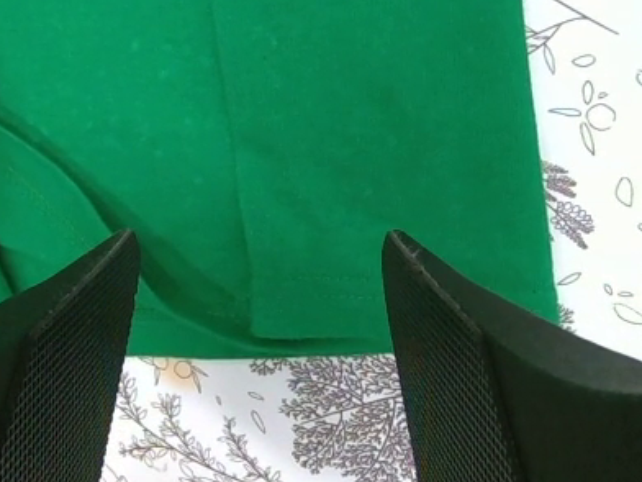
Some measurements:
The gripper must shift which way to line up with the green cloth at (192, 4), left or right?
Left

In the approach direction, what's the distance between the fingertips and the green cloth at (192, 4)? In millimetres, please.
97 millimetres

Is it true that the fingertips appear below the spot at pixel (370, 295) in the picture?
No

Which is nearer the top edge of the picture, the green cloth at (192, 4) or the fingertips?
The green cloth at (192, 4)

